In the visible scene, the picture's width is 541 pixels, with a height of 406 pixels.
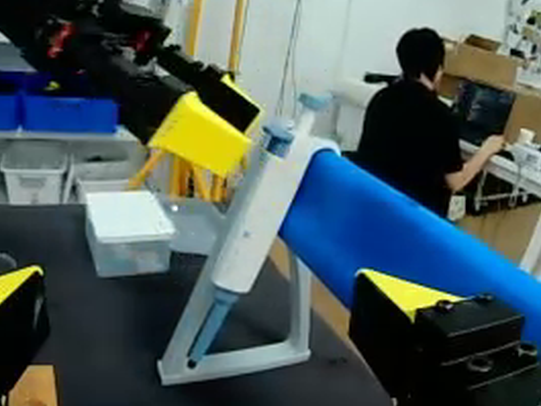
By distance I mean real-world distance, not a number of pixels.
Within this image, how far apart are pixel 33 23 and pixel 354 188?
20.1cm

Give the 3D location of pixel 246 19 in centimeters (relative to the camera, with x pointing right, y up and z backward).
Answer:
(-12.5, 105.9, -233.8)

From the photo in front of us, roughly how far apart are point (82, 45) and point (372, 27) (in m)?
2.968

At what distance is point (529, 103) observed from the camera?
2721mm

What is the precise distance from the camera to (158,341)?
0.454 m

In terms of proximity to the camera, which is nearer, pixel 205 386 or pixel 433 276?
pixel 433 276

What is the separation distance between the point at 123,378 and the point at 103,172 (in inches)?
72.66

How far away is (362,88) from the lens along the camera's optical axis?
2.332 m

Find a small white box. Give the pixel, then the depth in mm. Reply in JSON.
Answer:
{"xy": [129, 229], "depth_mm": 540}

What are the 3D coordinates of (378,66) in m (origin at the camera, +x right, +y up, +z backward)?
(0.804, 0.953, -2.941)

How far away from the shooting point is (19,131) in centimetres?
155.8

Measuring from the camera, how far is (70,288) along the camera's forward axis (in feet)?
1.626

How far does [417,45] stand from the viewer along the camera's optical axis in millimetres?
1543

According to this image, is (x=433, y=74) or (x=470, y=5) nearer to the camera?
(x=433, y=74)

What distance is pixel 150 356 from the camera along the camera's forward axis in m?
0.431

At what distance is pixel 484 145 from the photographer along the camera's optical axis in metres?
1.618

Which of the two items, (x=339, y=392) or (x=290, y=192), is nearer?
(x=290, y=192)

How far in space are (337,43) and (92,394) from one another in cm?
271.4
